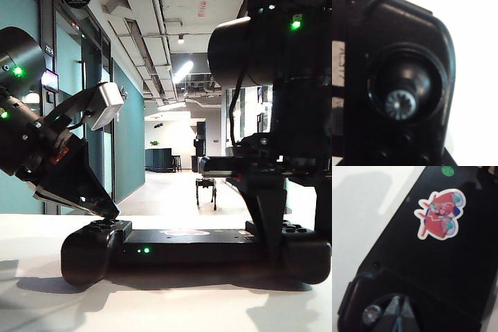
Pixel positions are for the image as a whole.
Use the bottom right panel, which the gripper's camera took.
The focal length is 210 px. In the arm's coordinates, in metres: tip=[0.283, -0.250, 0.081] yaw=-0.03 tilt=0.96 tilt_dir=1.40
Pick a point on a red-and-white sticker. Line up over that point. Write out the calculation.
Red-and-white sticker: pixel (438, 214)
Spot straight below the gripper: (391, 311)
Gap right in the image ≈ 0.026 m
Gap up in the image ≈ 0.064 m
Image right, in the arm's axes = (cos(yaw), sin(yaw)) = (cos(-0.03), sin(-0.03)) = (1.000, -0.030)
Image up, in the arm's axes = (-sin(yaw), cos(yaw)) = (0.030, 1.000)
Move = gap right · image right + gap up · image up = 0.026 · (1.000, -0.030) + 0.064 · (0.030, 1.000) = (0.028, 0.063) m
Goal = tip + move = (0.283, -0.250) + (0.028, 0.063) = (0.311, -0.187) m
Length of the move = √(0.028² + 0.063²) = 0.069 m
Lined up already (within 0.02 m)? 0.069 ≥ 0.02, so no
